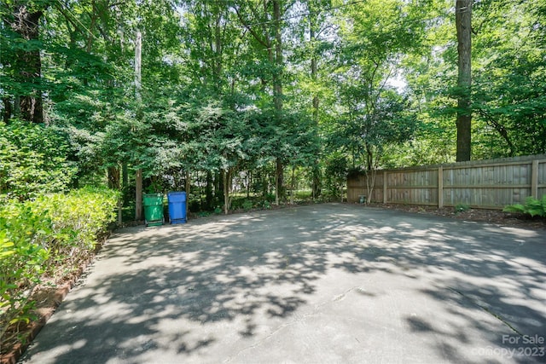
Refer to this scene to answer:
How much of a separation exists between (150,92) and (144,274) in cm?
650

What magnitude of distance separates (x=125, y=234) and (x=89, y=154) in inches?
106

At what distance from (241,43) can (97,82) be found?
8190mm

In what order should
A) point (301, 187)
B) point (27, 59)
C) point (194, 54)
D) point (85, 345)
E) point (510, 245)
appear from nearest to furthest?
point (85, 345) → point (510, 245) → point (27, 59) → point (194, 54) → point (301, 187)

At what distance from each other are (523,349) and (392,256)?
1.80 meters

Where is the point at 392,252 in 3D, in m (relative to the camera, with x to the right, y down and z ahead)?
(1.89, 1.11, 3.45)

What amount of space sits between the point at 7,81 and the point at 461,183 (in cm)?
1317

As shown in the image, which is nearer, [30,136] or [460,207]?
[30,136]

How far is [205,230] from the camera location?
5438mm

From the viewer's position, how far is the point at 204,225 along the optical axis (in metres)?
6.09

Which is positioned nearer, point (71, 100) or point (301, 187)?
point (71, 100)

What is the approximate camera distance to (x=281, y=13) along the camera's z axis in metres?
11.4

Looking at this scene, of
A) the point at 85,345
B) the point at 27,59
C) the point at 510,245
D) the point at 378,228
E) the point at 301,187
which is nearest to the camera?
the point at 85,345

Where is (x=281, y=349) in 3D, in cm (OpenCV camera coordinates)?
(6, 118, 155)

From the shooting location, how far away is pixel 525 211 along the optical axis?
5031mm

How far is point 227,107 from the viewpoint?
8141 mm

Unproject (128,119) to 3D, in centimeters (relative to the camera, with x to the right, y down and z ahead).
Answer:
(-408, -176, 619)

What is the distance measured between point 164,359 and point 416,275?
8.91ft

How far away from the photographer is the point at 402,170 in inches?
354

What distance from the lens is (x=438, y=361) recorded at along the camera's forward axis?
141 cm

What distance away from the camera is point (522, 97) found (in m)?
6.62

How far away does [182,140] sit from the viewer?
7.29m

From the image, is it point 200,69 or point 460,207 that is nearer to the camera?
point 460,207
